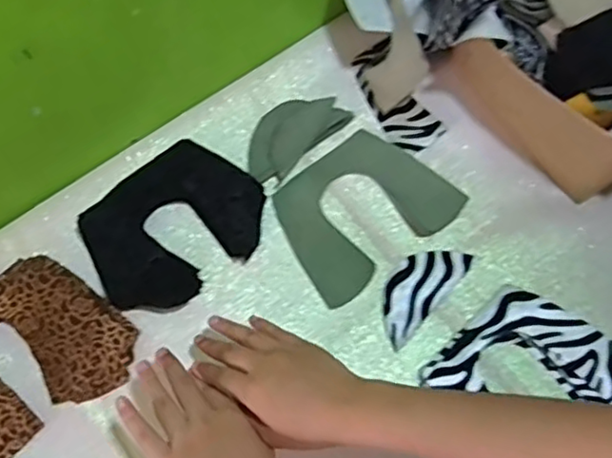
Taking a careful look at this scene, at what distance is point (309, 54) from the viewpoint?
2.209 ft

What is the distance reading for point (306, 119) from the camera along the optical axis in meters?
0.637

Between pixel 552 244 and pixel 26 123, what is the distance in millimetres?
469

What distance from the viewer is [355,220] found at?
60.6 centimetres

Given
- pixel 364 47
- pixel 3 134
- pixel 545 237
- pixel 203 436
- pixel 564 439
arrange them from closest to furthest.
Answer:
pixel 564 439
pixel 203 436
pixel 3 134
pixel 545 237
pixel 364 47

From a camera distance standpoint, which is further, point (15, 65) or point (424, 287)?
point (424, 287)

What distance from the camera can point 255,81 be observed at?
666mm

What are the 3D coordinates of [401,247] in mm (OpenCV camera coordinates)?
(87, 17, 595)

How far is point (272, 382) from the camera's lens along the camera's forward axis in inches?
18.64

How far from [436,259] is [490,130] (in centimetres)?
15.7

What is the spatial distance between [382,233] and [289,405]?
0.204m

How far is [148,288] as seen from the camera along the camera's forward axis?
582 mm

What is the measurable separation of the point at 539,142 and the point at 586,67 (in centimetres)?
8.3

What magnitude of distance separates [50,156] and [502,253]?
42.1 centimetres

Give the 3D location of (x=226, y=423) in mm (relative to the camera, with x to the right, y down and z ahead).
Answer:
(-58, 141, 471)

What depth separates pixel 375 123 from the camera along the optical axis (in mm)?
639

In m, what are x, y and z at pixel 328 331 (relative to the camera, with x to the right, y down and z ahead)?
(0.020, 0.090, 0.572)

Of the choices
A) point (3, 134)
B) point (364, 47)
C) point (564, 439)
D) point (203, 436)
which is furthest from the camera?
point (364, 47)

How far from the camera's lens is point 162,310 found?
1.902 feet

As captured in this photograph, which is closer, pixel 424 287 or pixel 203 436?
pixel 203 436

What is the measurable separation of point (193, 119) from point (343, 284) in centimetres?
22.3

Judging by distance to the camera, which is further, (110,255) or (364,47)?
(364,47)

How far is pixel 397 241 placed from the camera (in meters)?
0.597
